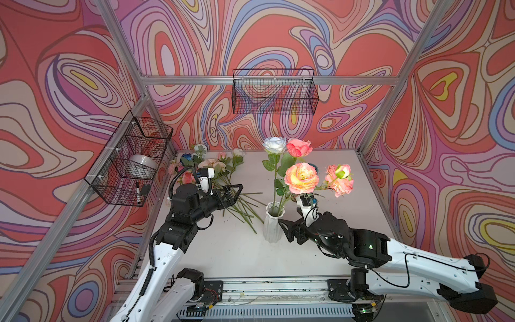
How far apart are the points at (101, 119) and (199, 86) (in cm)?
44.2
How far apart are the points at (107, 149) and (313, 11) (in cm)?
93.4
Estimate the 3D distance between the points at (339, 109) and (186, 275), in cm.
106.2
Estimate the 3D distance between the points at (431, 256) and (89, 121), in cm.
104.2
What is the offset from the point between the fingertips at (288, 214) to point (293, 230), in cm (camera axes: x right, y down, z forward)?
-0.1, 2.5, -9.4
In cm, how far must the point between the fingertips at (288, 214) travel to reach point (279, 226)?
9.9
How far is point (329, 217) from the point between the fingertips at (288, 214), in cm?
20.1
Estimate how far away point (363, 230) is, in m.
0.495
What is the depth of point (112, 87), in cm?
75.7
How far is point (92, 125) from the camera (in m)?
0.660
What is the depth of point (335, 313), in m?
0.708
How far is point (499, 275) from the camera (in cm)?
54.8
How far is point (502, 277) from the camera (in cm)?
54.2
